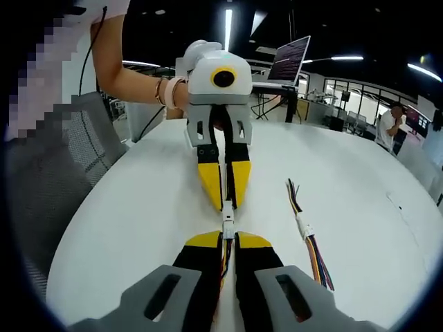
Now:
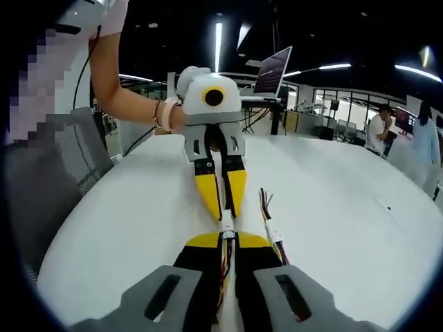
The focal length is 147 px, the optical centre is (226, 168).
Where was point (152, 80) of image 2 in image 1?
[160, 66]
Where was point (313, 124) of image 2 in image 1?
[324, 113]
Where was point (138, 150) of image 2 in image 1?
[149, 135]
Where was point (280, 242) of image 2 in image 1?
[313, 236]
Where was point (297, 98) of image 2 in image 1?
[307, 86]
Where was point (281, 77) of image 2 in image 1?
[299, 66]
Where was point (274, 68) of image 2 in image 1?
[291, 56]
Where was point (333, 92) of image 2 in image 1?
[345, 83]
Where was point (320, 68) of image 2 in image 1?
[331, 58]
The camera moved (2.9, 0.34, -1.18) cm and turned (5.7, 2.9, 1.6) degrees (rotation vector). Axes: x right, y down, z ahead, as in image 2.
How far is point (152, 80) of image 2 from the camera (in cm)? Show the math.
In image 1: (160, 66)
Lens distortion: too large to triangulate
Depth by eye ~ 524.9 cm
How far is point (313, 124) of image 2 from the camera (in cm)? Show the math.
In image 1: (324, 113)
Lens distortion: too large to triangulate
Depth by eye ~ 442.6 cm
